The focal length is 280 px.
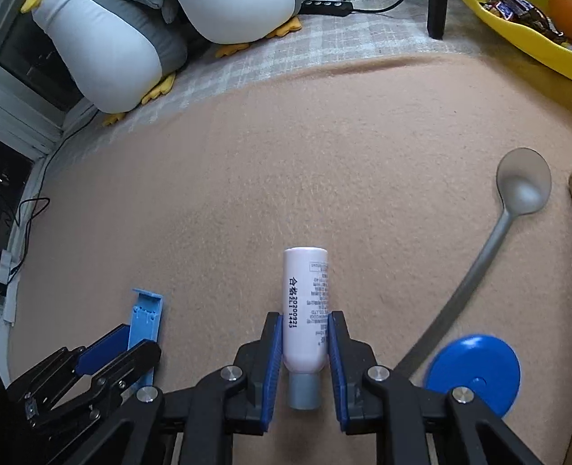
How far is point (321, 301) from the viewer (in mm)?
112

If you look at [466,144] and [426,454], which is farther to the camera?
[466,144]

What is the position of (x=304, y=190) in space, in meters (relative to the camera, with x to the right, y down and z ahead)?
(0.011, -0.026, 0.169)

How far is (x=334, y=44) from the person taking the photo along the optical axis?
0.213 meters

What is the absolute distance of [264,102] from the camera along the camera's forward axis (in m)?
0.212

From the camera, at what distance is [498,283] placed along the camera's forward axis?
0.357 ft

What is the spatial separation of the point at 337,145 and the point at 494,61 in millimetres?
163

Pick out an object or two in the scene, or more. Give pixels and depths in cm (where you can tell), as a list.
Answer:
- blue round disc (474, 371): 9.1 cm
- grey spoon (497, 243): 11.3 cm
- grey cap (304, 392): 10.3 cm
- yellow bowl (524, 31)

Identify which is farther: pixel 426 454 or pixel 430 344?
pixel 430 344

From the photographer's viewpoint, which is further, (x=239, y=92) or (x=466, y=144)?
(x=239, y=92)

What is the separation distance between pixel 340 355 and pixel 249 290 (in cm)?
8.5

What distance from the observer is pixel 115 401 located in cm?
11.3

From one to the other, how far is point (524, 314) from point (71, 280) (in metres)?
0.408

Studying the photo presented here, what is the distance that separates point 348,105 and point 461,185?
9.6cm

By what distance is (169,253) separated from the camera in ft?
0.643

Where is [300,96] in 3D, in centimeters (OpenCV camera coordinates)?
(1.0, -10.7, 19.9)

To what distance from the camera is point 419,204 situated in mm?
139

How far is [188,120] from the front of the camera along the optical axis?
0.808 feet
